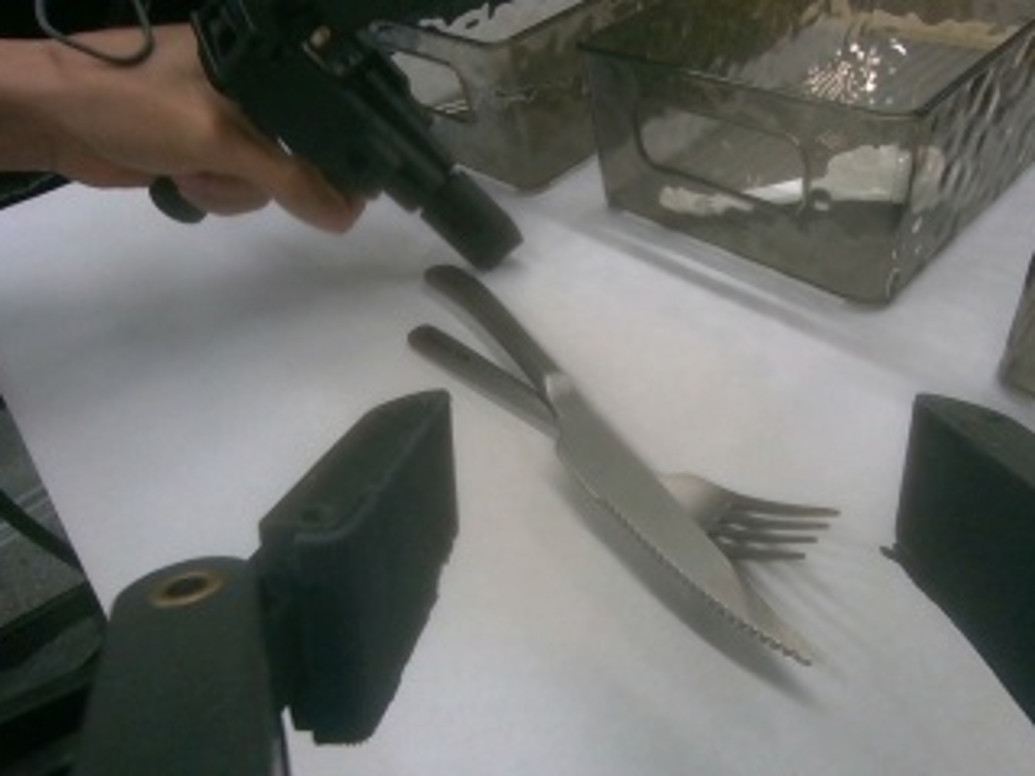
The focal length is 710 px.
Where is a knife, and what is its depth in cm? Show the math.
Pixel: (606, 467)
Edges: (589, 493), (635, 452)
Span in pixels = √((635 − 589)² + (493 − 452)²) = 62 px
Real span ≈ 2.0 cm
Distance from the camera = focal length × real span ÷ span in pixels = 710 × 2.0 ÷ 62 = 22.9 cm
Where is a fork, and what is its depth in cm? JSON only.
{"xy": [748, 525], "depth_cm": 20.7}
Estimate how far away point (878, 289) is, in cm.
25.9
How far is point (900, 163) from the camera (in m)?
0.23
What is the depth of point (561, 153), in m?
0.36
